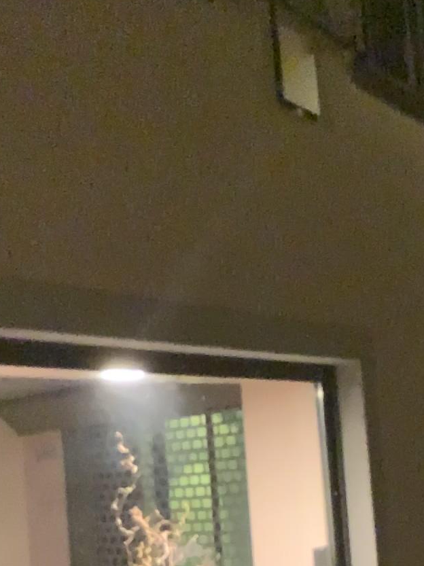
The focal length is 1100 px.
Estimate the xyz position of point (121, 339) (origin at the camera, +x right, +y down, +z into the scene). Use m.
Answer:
(-0.30, 0.19, 3.70)

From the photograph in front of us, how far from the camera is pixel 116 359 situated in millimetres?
3820

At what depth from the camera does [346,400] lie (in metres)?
4.87

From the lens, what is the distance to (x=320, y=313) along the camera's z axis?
15.5ft

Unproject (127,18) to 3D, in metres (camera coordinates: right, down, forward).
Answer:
(-0.29, -0.90, 3.91)

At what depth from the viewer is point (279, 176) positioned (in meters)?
4.69

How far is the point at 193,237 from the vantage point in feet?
13.4

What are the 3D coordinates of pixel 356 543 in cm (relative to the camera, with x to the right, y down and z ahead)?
(65, 117, 484)

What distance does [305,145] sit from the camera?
16.2ft

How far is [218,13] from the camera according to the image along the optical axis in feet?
14.7

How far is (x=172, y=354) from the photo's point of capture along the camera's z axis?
4.02 m

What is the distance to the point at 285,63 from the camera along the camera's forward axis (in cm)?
486
